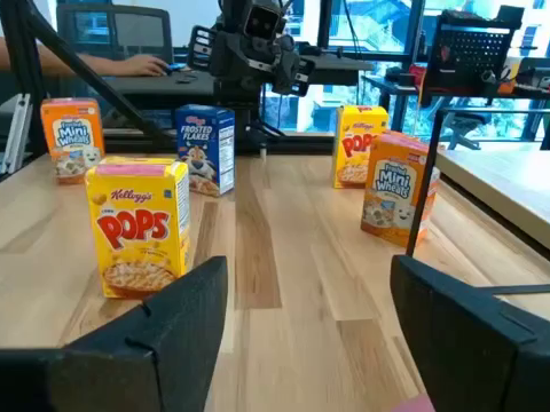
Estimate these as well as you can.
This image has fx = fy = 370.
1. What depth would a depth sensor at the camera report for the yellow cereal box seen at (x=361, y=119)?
0.554 m
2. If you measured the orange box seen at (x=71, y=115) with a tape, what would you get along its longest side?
0.126 m
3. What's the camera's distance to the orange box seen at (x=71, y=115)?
0.533 m
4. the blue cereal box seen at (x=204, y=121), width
0.081 m
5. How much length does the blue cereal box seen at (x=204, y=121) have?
0.128 m
